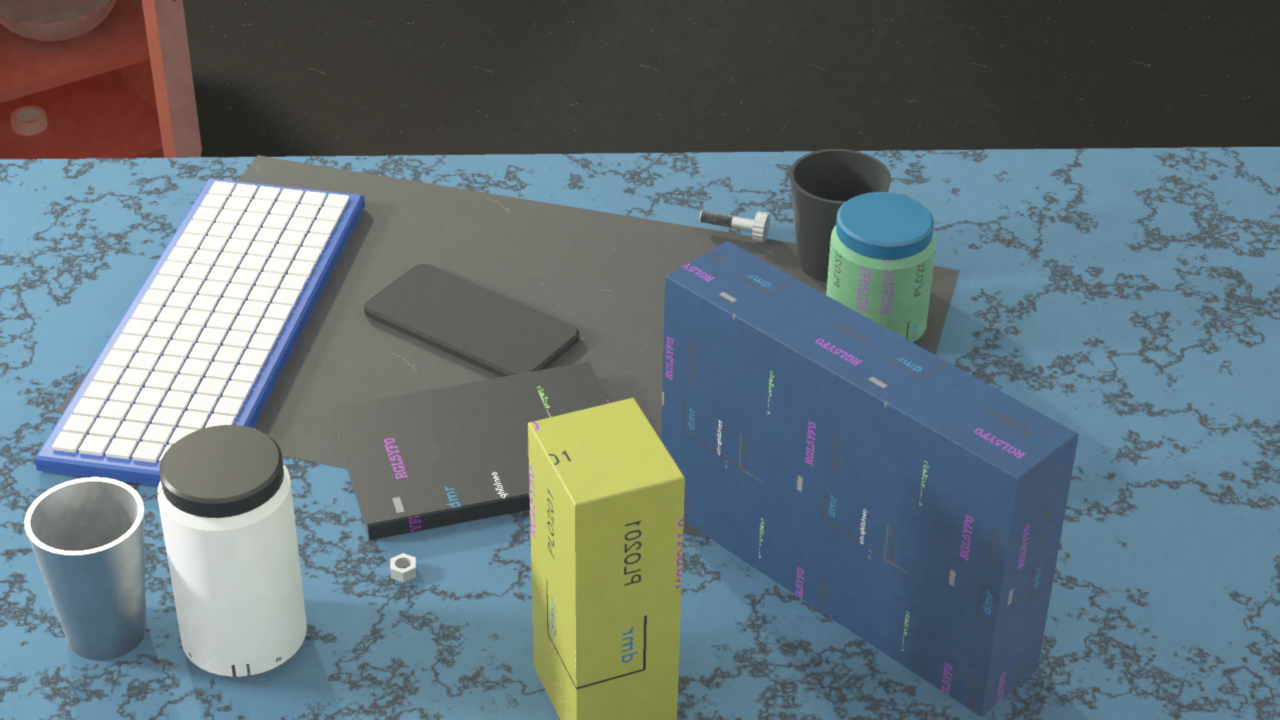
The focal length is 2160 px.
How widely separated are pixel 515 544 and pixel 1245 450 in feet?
1.690

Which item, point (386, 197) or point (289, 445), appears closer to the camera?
point (289, 445)

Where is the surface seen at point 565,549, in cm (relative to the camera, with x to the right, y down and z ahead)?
(-4.1, 10.5, 119.7)

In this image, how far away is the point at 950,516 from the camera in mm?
1242

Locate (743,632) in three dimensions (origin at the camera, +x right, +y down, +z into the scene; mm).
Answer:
(65, 171, 1359)

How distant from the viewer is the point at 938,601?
1.284 m

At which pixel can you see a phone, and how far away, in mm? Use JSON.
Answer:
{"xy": [471, 322], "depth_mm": 1602}

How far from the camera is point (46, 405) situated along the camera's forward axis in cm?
153.1

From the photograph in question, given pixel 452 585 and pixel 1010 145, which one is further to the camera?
pixel 1010 145

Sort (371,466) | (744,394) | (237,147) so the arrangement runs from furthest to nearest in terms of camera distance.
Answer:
(237,147) → (371,466) → (744,394)

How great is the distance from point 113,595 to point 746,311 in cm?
41.7

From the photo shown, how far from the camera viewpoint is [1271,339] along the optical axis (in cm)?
161.2

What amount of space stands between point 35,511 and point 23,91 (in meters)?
1.664

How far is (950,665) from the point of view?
1302 millimetres

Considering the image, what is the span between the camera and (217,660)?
4.293ft

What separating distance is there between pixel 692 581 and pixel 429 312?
339 millimetres

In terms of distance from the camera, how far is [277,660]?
4.330 ft

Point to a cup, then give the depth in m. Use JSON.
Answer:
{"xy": [97, 577], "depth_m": 1.282}

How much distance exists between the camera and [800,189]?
161.9 centimetres
